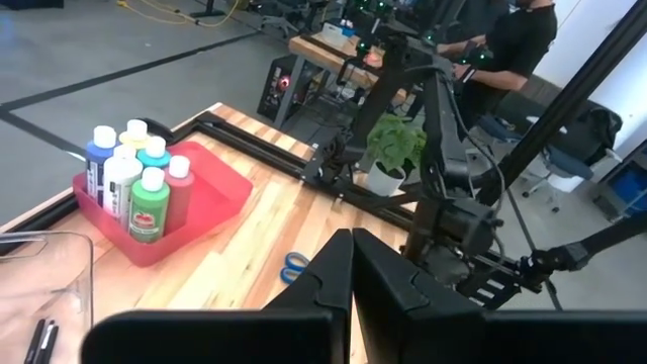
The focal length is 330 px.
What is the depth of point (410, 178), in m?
0.878
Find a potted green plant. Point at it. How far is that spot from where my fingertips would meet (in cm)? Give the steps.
Where the fingertips would meet: at (356, 242), depth ≈ 11.0 cm
Potted green plant: at (396, 140), depth ≈ 82.7 cm
Ahead = object depth - fingertip depth = 82.7 - 11.0 = 71.7 cm
Right of the fingertips ≈ 16.9 cm
Down from the fingertips ≈ -13.3 cm
Distance = √(ahead² + right² + down²) = √(71.7² + 16.9² + (-13.3)²) = 74.9 cm
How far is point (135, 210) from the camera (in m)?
0.467
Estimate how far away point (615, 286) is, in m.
2.963
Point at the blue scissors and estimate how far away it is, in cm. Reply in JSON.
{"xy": [293, 263], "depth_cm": 64.6}
